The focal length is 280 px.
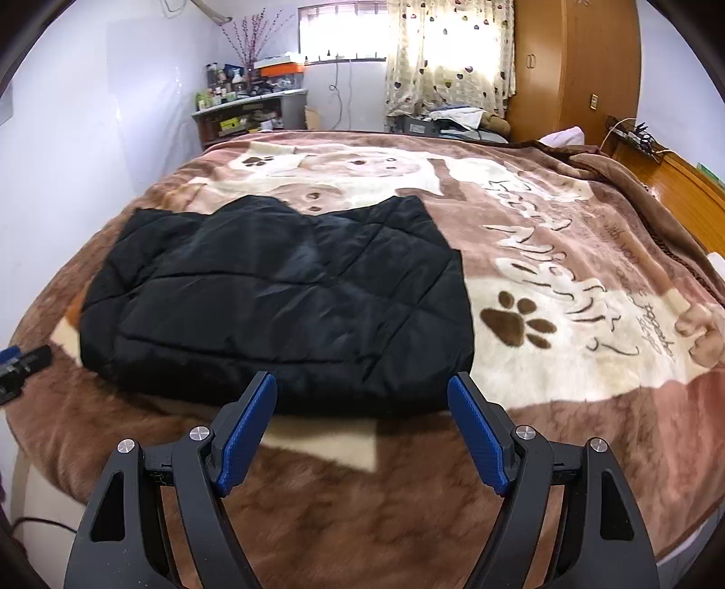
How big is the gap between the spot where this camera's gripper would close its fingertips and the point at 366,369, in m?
0.11

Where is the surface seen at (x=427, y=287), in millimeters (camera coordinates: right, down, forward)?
(65, -19, 272)

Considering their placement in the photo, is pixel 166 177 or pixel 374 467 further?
pixel 166 177

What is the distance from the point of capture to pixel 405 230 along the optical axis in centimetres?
31.6

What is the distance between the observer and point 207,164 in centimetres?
77.7

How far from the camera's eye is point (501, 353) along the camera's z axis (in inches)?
13.43

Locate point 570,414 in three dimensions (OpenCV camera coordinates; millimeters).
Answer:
(265, 137, 264)

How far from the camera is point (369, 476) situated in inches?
9.23

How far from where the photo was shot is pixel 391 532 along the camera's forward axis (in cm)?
19.0

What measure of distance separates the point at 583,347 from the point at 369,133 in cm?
117.8

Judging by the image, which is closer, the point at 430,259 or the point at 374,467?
the point at 374,467

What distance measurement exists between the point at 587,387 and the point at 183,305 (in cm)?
50.6

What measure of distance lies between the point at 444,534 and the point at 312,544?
119 millimetres

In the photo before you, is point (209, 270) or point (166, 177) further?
point (166, 177)

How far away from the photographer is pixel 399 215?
328mm

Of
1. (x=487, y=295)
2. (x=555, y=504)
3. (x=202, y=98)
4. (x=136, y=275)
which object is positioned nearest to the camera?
(x=555, y=504)

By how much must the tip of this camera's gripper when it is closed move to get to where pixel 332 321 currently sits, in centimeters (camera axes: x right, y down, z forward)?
(-2.6, -2.3, 12.2)

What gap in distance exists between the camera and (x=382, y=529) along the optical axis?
0.19 meters

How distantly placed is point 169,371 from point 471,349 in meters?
0.30

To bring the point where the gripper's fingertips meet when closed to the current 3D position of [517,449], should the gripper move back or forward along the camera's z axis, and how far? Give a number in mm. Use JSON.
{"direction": "back", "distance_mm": 57}

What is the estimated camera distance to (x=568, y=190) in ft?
2.42

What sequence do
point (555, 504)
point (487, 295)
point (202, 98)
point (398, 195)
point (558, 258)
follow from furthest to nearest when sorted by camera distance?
1. point (202, 98)
2. point (398, 195)
3. point (558, 258)
4. point (487, 295)
5. point (555, 504)

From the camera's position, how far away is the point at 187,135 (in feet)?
4.63

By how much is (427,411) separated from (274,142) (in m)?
1.15

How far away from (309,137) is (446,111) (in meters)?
1.03

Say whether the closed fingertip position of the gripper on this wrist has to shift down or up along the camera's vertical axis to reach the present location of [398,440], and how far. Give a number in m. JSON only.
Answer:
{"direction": "down", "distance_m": 0.099}

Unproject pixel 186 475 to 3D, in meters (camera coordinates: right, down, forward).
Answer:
(-0.049, 0.047, 0.057)
